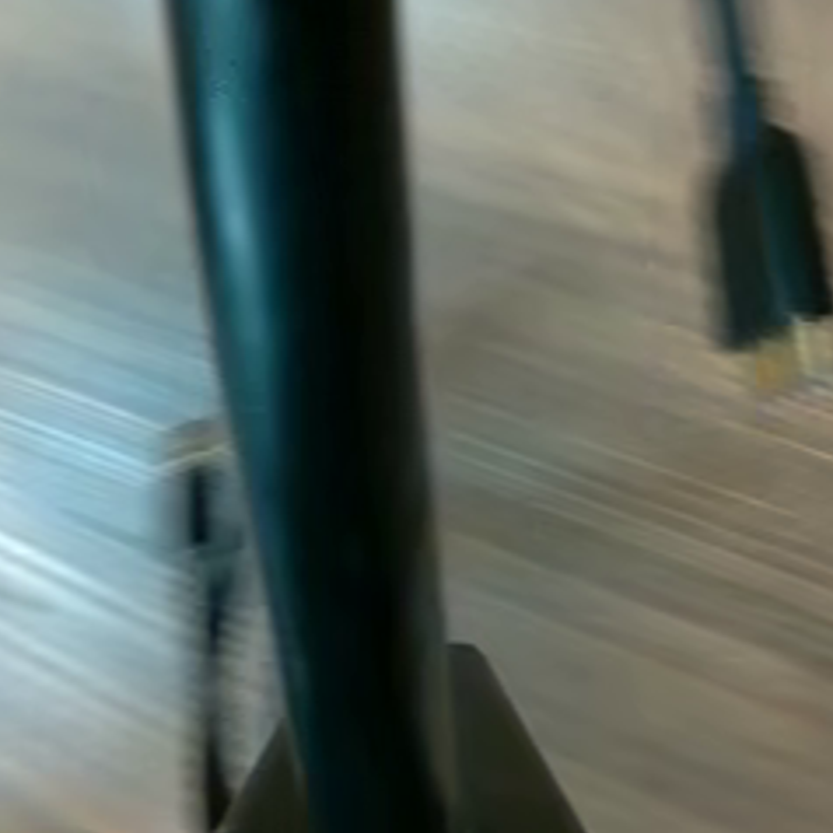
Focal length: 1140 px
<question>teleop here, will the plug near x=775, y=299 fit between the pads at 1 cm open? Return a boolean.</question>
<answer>False</answer>
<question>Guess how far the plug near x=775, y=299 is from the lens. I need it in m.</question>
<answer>Around 0.23 m</answer>
